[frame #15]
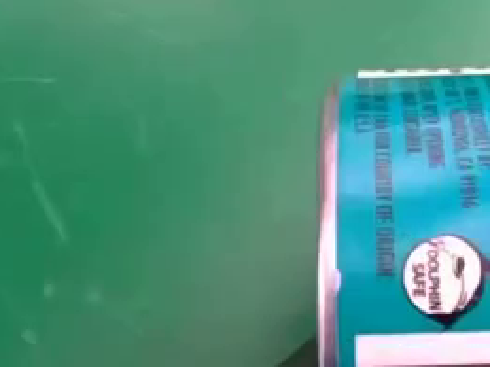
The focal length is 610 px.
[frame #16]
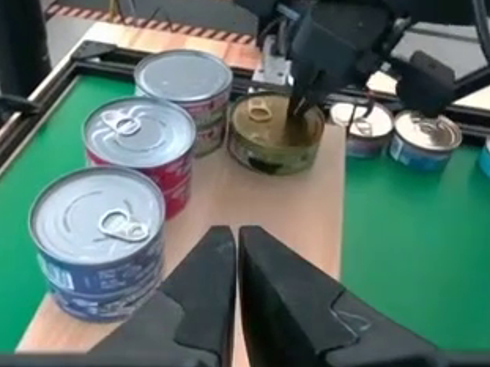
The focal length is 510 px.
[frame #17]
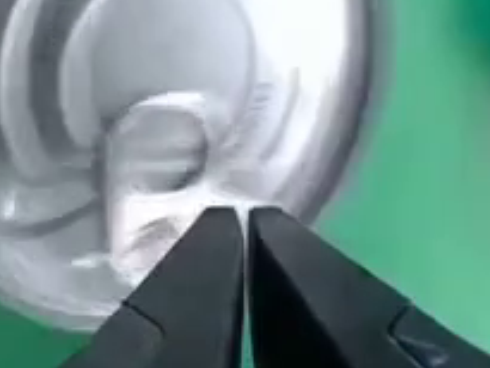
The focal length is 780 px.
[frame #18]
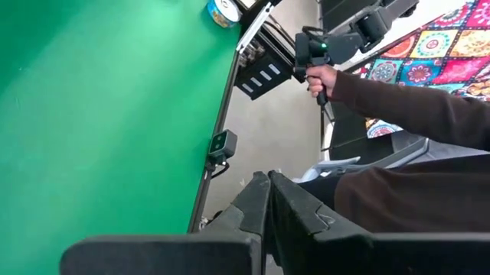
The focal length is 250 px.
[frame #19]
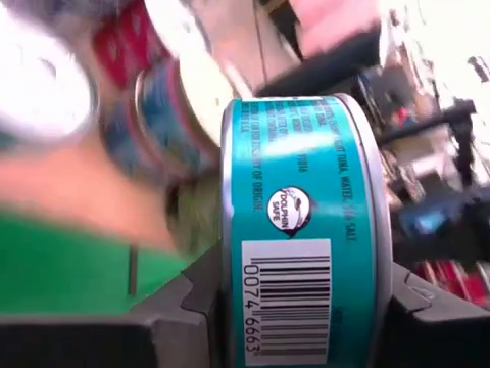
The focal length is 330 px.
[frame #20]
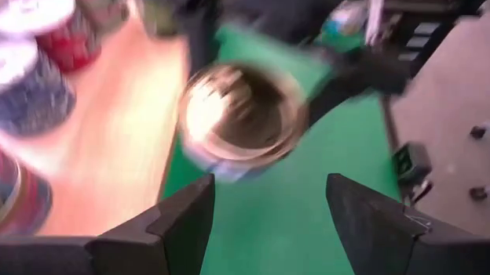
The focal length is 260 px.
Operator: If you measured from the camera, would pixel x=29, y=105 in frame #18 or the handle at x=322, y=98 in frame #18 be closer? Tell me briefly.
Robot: Pixel x=29, y=105 in frame #18 is closest.
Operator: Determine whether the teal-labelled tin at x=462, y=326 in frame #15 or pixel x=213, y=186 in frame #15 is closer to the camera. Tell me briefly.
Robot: The teal-labelled tin at x=462, y=326 in frame #15, I think.
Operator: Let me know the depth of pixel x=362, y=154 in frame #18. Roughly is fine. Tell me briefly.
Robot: I'd say 2.24 metres.
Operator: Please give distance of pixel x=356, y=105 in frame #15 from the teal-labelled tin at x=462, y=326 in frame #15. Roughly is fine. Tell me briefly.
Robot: Roughly 0.03 metres in a straight line.
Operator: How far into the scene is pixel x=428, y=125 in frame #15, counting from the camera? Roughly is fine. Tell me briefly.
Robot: The depth is 0.07 metres.
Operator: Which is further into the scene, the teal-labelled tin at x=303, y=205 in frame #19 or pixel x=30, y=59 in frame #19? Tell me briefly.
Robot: Pixel x=30, y=59 in frame #19 sits farther back.
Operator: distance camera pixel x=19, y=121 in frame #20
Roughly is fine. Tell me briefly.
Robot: I'd say 0.24 metres.
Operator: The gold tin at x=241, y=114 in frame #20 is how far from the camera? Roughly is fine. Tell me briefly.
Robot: The camera is 0.17 metres from the gold tin at x=241, y=114 in frame #20.
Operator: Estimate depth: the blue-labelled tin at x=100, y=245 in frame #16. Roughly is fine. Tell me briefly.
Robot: About 0.30 metres.
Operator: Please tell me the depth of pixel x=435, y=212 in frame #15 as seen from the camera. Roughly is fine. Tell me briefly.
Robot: Approximately 0.06 metres.
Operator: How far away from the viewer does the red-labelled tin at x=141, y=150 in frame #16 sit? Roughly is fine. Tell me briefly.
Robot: I'd estimate 0.37 metres.
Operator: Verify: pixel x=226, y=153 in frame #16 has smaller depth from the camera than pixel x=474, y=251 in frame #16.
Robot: Yes
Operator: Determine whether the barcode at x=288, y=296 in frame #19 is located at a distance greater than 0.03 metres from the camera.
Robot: Yes
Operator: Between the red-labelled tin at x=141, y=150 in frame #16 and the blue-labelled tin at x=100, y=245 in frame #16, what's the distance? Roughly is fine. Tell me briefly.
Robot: It comes to 0.09 metres.
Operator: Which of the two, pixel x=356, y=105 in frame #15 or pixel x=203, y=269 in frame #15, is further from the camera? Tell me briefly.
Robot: That would be pixel x=203, y=269 in frame #15.
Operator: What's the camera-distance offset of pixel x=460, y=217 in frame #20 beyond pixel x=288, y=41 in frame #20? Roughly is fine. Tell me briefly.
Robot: Approximately 0.95 metres.
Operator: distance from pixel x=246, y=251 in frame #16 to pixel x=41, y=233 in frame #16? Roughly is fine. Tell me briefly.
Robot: Around 0.24 metres, point to point.
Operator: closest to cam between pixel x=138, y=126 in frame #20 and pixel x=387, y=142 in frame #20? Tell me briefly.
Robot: The closer one is pixel x=138, y=126 in frame #20.
